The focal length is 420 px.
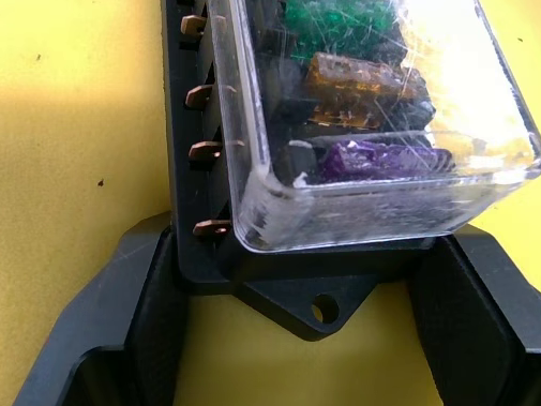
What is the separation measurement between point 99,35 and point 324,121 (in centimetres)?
7.8

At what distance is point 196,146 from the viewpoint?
0.253 ft

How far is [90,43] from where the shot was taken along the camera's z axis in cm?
10.9

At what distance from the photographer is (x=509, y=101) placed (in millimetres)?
71

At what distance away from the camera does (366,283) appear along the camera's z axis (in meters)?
0.09

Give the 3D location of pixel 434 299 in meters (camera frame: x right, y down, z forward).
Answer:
(0.031, 0.018, 0.081)

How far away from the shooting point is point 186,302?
0.08 meters

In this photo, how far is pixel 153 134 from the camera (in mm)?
102

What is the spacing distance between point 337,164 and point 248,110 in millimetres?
15

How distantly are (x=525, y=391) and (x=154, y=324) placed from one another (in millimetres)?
55

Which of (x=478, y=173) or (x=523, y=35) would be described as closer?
(x=478, y=173)

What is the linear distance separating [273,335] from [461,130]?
53 millimetres

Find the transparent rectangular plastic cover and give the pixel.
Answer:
(372, 59)

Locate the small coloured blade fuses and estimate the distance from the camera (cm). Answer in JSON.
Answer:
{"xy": [345, 23], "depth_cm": 7.5}

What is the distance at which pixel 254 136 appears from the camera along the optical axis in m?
0.06

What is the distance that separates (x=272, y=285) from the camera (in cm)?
7.9

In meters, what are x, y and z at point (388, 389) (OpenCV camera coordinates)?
(0.024, 0.038, 0.089)

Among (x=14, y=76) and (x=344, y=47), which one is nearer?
(x=344, y=47)

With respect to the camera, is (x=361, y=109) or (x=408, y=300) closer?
(x=361, y=109)
